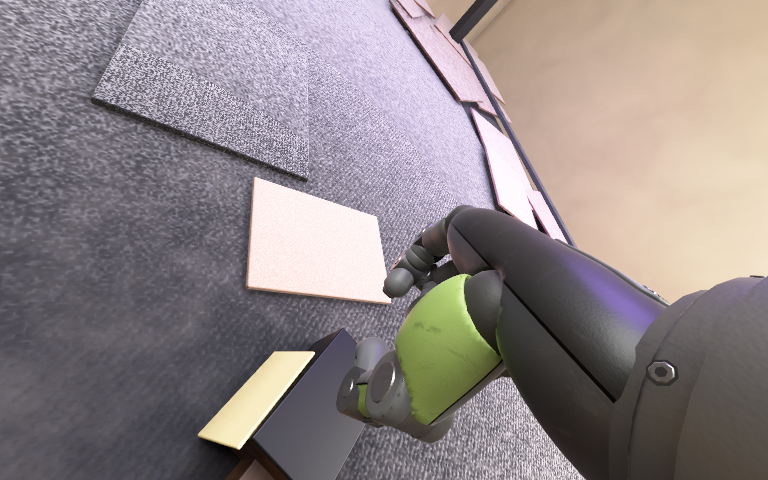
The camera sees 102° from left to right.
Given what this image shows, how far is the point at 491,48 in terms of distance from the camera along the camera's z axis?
2530 mm

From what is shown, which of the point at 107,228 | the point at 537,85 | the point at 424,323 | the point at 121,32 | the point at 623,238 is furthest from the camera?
the point at 537,85

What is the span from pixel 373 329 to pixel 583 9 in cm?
263.7

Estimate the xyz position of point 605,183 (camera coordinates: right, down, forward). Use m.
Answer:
(1.298, -0.331, 1.844)

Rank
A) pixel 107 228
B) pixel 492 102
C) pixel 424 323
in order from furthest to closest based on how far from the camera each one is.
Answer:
pixel 492 102
pixel 107 228
pixel 424 323

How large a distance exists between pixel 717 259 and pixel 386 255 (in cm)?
184.0

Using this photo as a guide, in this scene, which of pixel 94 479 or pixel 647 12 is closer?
pixel 94 479

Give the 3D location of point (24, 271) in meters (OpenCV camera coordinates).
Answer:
(-0.266, 0.023, 0.233)

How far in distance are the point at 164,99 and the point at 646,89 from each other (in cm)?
230.2

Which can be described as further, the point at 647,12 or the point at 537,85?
the point at 537,85

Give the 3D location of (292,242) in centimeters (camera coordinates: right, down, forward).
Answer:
(-11.3, 0.3, 38.8)

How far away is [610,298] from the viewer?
64mm

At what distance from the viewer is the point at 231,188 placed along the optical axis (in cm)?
37.9

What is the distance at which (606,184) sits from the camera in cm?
184.0

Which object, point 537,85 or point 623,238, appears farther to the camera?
point 537,85

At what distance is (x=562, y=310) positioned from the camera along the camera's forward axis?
0.213 ft

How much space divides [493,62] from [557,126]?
2.724 feet

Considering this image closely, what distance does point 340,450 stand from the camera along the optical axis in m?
0.258

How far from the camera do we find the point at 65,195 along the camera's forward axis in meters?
0.271

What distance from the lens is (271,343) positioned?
32.3 centimetres

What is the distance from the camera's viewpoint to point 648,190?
1693mm

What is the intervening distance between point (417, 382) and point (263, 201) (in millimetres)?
350
